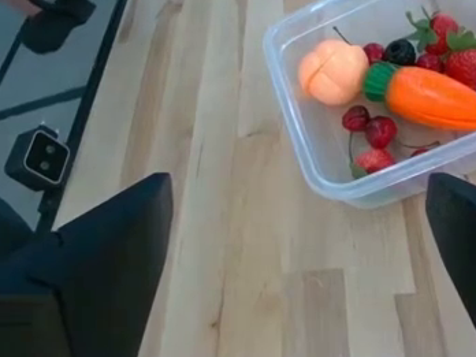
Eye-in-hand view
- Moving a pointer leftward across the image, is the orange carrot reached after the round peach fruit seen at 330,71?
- No
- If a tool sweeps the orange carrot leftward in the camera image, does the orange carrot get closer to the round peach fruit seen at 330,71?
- Yes
